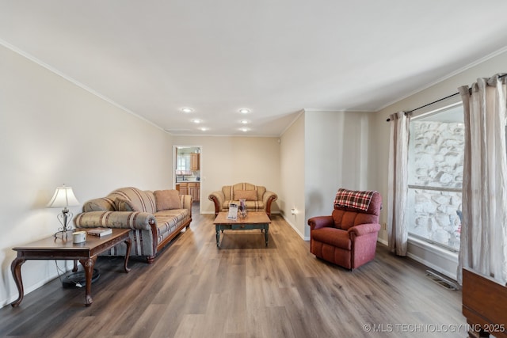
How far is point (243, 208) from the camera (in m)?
3.958
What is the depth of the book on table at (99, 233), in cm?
243.7
